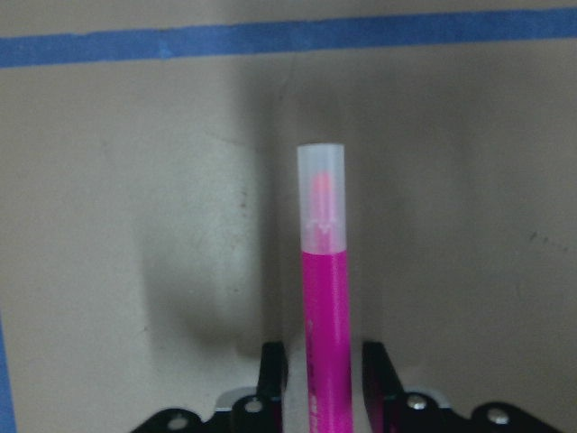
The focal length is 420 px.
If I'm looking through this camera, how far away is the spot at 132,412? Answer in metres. 0.157
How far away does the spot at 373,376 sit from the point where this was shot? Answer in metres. 0.136
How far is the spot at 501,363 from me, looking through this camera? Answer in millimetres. 153
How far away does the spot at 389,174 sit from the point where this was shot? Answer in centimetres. 14.5
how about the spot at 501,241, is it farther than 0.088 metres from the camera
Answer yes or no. Yes
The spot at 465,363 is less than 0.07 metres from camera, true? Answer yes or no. No
